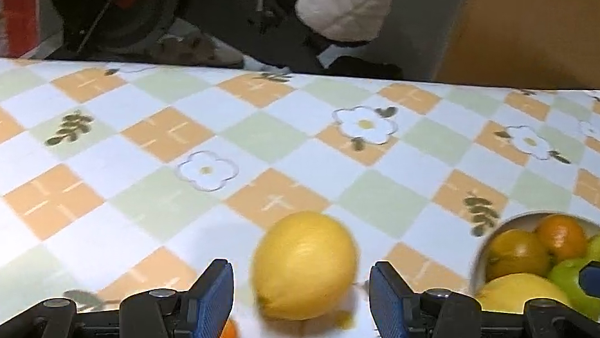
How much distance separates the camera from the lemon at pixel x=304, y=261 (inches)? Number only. 9.3
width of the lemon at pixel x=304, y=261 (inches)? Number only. 2.2
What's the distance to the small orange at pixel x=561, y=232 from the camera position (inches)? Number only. 11.5
